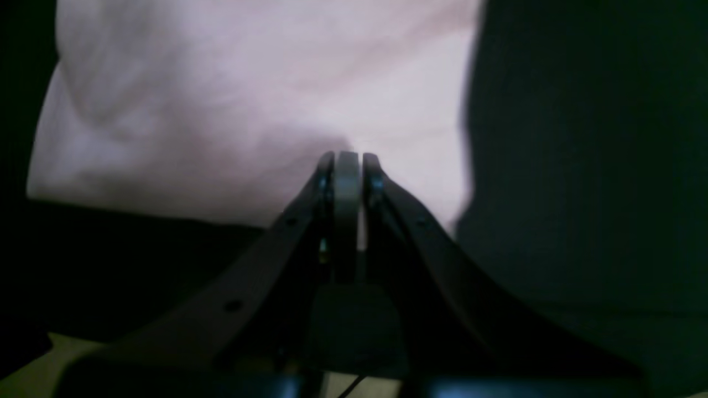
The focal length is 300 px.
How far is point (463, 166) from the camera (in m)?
0.152
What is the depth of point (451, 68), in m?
0.145
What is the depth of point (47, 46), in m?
0.149
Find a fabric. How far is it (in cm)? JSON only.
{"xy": [207, 92], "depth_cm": 14.4}
